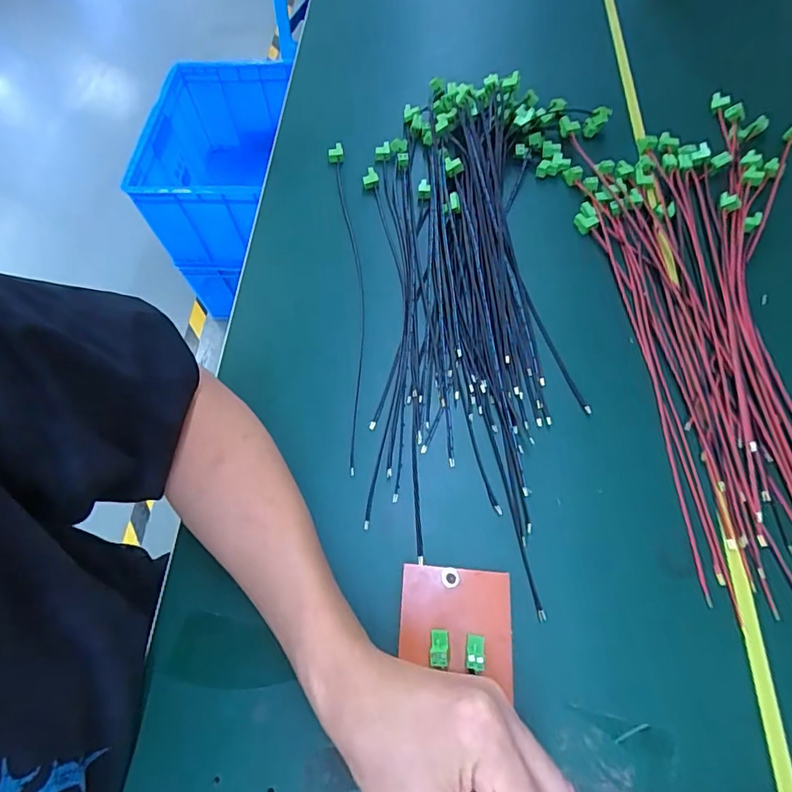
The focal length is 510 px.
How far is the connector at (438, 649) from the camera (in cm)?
32.7
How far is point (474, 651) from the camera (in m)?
0.319
